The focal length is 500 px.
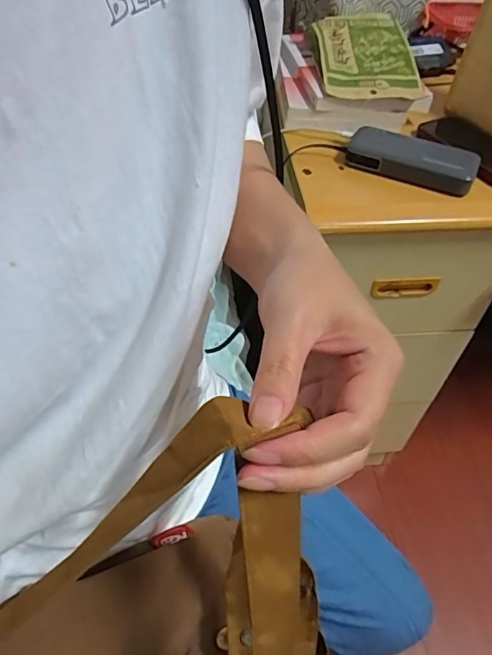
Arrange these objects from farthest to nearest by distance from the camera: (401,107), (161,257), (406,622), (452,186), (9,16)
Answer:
(401,107)
(452,186)
(406,622)
(161,257)
(9,16)

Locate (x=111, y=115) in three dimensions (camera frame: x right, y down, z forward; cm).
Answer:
(-5.6, -8.9, 20.8)

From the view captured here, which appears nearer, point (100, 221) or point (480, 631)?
point (100, 221)

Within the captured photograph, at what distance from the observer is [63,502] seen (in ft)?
0.905

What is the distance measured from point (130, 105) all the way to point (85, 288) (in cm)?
8.3

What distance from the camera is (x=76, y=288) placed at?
22.8 cm

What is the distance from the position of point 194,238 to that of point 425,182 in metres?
0.496

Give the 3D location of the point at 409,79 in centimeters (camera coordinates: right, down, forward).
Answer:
(23.7, -36.0, 72.2)

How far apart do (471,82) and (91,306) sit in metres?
0.730

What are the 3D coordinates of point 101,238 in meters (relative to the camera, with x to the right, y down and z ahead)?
(-0.066, -0.041, 0.228)

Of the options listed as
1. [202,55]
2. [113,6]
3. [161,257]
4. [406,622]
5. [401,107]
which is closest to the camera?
[113,6]

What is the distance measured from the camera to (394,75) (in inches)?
28.36

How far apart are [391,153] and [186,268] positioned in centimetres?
50.4

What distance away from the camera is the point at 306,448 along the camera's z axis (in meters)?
0.200

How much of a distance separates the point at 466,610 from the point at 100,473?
3.371 ft

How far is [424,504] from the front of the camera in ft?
3.637

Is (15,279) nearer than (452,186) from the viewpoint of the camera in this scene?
Yes

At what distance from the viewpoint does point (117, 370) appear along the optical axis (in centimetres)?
27.7

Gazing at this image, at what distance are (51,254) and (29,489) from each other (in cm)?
15.3

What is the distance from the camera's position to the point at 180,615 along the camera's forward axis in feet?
1.186

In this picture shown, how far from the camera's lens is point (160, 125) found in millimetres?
229

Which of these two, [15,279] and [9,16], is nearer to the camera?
[9,16]

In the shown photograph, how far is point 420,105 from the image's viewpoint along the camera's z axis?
2.395ft
